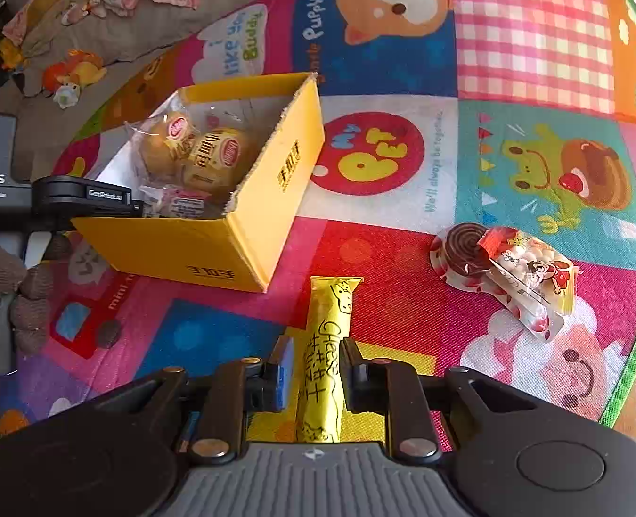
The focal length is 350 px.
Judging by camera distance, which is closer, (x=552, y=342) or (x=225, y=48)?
(x=552, y=342)

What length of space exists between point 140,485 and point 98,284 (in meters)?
0.300

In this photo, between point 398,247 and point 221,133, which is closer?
point 398,247

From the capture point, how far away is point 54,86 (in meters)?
1.108

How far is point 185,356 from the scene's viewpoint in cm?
23.1

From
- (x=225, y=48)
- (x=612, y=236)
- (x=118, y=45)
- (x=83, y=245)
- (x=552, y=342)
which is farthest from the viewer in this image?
(x=118, y=45)

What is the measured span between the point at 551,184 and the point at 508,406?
27.4 centimetres

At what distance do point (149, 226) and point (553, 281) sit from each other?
0.854 ft

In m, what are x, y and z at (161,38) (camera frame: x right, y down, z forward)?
(-0.605, -0.855, 1.076)

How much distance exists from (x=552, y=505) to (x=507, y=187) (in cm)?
28.7

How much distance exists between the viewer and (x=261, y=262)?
239mm

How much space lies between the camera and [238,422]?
65 mm

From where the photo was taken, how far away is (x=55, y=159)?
0.850 metres

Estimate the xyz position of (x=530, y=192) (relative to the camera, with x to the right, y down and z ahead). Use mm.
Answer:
(185, -58, 263)

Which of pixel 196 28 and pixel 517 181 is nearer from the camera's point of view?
pixel 517 181

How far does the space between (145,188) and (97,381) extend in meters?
0.165

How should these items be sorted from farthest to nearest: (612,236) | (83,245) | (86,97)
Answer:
(86,97) → (83,245) → (612,236)

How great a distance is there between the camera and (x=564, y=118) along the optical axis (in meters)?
0.291

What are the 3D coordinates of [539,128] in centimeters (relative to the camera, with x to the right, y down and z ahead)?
(23.0, -13.5, 29.4)

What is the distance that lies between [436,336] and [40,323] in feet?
0.916

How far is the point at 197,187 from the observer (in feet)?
0.922

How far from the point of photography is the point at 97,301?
273 mm

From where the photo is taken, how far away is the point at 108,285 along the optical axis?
282mm
